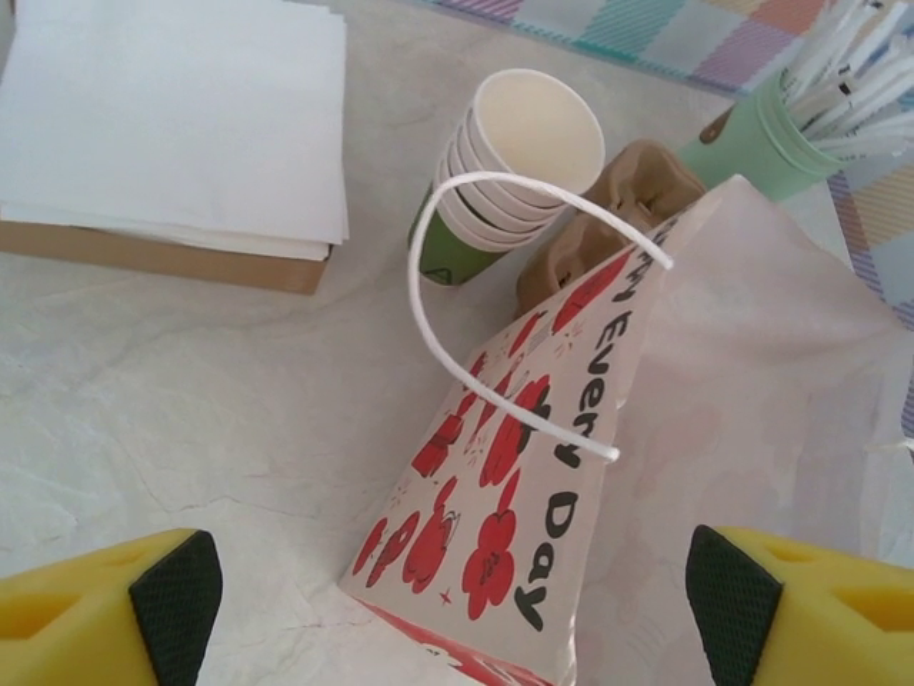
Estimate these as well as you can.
Assuming camera axes x right, y down, z forward, what's the position vector of the white cup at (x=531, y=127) with respect to the gripper fingertips, in centimetres?
(5.2, -17.4, 26.5)
